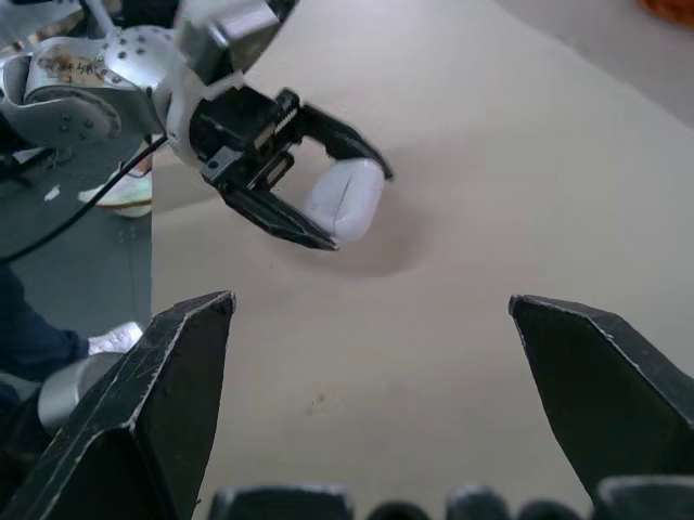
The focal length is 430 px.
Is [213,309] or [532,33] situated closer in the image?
[213,309]

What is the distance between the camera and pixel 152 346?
68 millimetres

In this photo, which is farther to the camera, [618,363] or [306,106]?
[306,106]

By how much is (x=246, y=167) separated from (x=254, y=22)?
0.239 ft

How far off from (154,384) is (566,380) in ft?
0.241

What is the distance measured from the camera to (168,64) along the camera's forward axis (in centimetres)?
24.4

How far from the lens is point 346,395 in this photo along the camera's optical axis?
20.5 cm

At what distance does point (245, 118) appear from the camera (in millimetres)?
238

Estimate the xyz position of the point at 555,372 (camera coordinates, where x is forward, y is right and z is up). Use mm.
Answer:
(85, 42, -22)

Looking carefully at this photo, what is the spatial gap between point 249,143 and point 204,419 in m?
0.181

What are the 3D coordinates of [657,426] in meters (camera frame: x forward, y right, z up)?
(0.060, 0.045, -0.024)

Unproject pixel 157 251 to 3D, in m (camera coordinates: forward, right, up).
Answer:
(0.298, -0.134, 0.007)

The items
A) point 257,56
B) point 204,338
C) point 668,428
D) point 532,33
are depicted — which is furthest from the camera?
point 532,33

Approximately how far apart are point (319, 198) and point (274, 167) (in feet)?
0.126

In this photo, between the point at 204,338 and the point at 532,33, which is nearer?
the point at 204,338

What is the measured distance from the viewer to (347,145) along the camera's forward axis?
0.848ft

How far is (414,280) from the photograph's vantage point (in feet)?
0.792

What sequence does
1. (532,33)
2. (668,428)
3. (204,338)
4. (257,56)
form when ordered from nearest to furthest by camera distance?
(668,428), (204,338), (257,56), (532,33)

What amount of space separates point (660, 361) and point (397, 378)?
0.489ft

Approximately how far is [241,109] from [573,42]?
12.43 inches

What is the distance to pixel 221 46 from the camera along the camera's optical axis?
0.641 ft

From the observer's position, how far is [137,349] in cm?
6.9

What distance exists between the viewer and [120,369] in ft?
0.213
